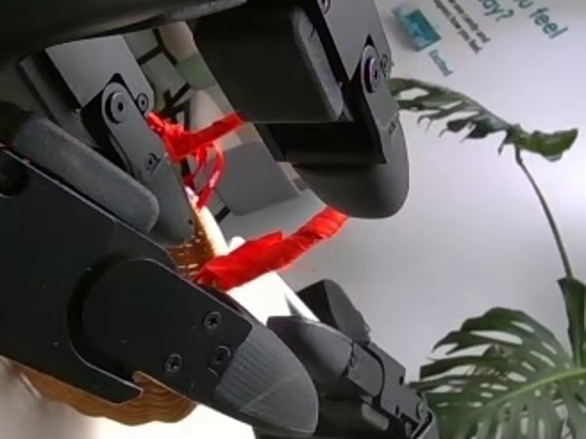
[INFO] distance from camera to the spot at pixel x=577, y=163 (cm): 293.0
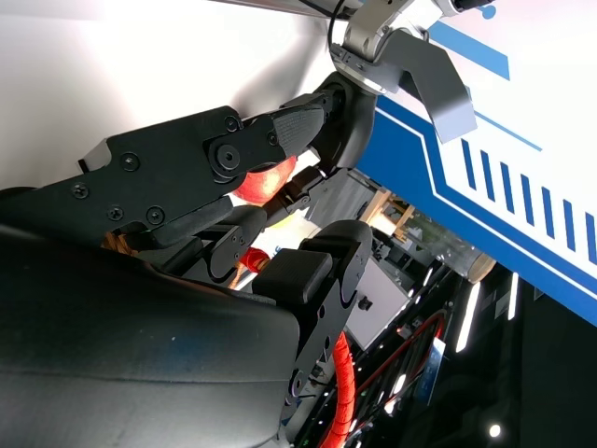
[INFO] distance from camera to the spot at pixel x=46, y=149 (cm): 20.2
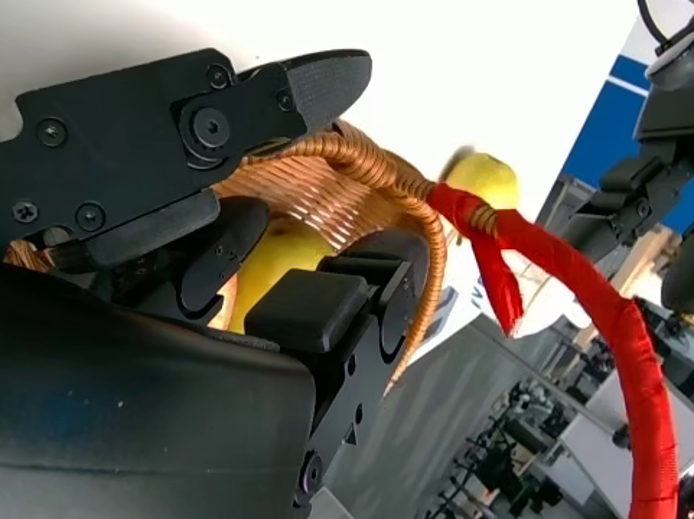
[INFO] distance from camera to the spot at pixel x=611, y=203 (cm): 30.7
